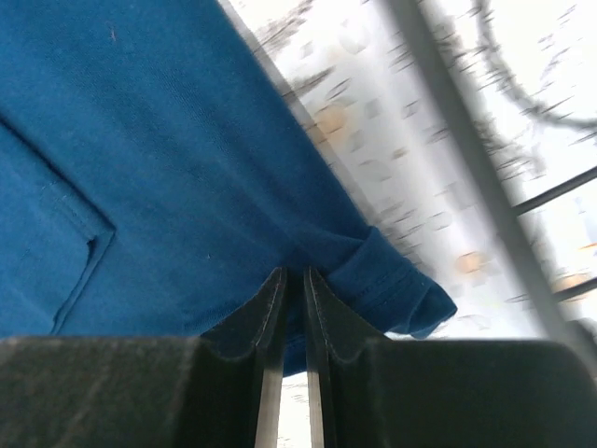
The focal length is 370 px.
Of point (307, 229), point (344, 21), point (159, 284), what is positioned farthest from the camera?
point (159, 284)

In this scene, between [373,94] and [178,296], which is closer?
[373,94]

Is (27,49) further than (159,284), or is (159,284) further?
(159,284)

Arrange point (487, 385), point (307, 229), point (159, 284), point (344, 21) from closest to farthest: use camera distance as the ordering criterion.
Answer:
point (487, 385) → point (344, 21) → point (307, 229) → point (159, 284)

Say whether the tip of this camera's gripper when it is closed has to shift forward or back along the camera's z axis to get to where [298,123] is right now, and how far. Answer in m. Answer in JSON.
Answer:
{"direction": "back", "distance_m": 0.020}

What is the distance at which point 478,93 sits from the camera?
0.12 m

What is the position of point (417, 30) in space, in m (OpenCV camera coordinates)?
(0.037, -0.062, 0.114)

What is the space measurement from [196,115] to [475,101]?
9.7cm

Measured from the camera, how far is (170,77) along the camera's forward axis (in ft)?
0.43

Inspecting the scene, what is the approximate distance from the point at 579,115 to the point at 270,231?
0.11 meters

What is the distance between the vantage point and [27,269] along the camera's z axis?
17.4cm

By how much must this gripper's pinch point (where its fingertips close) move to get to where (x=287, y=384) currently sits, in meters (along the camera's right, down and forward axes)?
(-0.004, 0.058, 0.031)

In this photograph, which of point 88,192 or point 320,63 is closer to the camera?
point 320,63

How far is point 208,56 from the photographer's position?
126 millimetres

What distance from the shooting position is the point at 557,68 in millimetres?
114

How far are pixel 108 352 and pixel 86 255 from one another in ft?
0.51

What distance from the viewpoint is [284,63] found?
0.398 ft

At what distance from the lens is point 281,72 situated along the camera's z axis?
0.402ft

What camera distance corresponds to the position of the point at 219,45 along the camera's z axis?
123mm

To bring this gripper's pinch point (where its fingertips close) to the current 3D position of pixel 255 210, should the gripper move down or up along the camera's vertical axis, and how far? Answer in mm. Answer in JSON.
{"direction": "up", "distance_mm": 26}

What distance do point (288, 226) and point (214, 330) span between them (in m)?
0.07

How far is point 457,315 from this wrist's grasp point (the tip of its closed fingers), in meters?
0.07

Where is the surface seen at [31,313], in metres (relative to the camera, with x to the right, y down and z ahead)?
(-0.135, 0.043, 0.183)

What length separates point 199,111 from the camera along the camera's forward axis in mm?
134

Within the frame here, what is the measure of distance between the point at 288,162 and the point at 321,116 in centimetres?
2.1

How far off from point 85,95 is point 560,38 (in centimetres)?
16.2

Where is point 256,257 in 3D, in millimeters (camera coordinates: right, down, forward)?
(-18, 12, 154)
